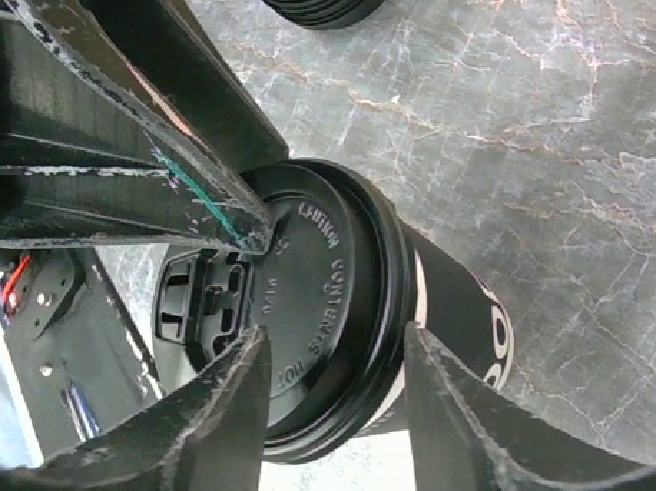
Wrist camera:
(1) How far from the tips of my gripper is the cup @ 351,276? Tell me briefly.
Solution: The distance separating the cup @ 351,276 from the fingertips is 0.017 m.
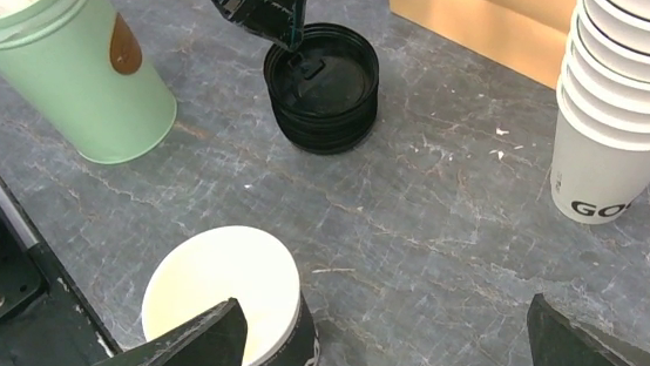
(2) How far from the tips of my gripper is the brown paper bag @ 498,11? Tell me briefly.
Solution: The distance separating the brown paper bag @ 498,11 from the fingertips is 0.381 m.
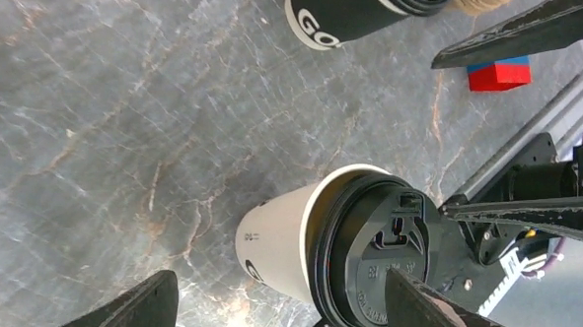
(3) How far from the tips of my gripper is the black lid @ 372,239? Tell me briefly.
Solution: The distance separating the black lid @ 372,239 from the fingertips is 0.079 m.
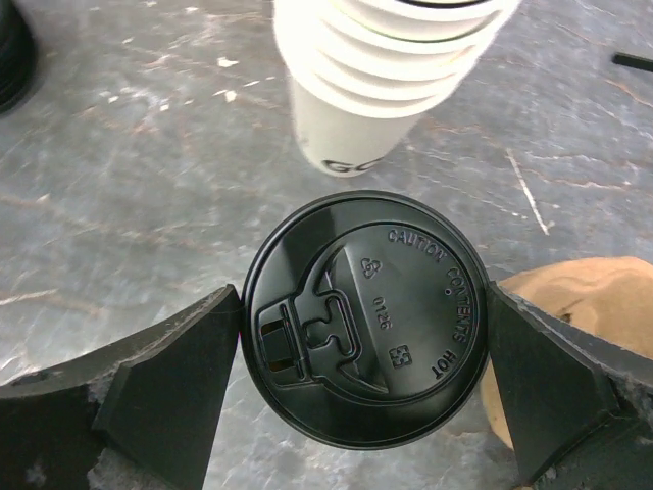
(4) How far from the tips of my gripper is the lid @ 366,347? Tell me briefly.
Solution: The distance separating the lid @ 366,347 from the fingertips is 0.018 m.
